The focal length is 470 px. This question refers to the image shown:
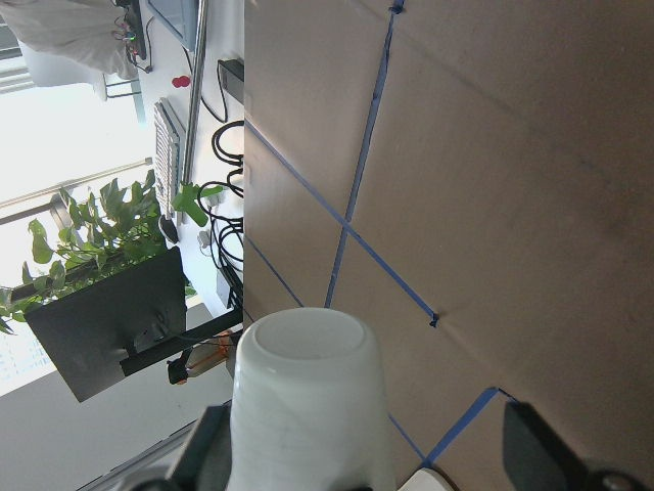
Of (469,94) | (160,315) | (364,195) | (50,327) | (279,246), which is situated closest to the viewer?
(469,94)

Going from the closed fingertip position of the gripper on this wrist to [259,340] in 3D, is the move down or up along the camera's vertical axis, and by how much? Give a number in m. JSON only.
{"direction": "up", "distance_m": 0.022}

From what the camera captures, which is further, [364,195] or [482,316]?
[364,195]

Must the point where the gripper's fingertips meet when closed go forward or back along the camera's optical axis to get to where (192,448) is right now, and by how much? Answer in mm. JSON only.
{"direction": "back", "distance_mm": 40}

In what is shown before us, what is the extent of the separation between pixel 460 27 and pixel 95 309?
0.913m

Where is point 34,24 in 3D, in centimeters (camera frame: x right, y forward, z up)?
(-83.1, 130.4, 60.8)

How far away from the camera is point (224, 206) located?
108.0 centimetres

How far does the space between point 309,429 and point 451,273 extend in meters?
0.307

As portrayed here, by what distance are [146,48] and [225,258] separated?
0.530 m

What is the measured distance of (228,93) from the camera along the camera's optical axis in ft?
2.667

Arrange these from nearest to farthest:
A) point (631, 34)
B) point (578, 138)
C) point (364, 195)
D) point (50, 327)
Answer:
1. point (631, 34)
2. point (578, 138)
3. point (364, 195)
4. point (50, 327)

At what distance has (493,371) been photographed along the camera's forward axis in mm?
458

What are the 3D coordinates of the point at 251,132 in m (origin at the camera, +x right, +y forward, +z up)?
(-0.115, 0.675, 0.157)

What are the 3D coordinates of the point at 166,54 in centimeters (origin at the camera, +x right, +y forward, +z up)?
(-35.7, 101.1, 40.2)

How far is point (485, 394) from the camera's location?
479 millimetres

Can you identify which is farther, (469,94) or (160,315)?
(160,315)

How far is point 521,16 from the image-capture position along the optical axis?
30.3cm

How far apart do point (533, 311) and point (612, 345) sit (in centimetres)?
6.2

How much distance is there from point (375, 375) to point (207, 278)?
4.303 feet

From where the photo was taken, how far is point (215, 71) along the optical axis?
83.7 cm

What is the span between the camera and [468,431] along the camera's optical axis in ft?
1.739

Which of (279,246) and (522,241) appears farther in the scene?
(279,246)

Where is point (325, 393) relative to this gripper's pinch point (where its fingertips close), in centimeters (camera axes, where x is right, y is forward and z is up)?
(-1.3, 1.1, 0.6)

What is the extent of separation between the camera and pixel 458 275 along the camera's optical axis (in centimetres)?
44.5

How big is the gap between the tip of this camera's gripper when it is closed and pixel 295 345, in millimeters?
39

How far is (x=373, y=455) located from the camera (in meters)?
0.183

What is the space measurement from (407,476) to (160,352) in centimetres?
69.7
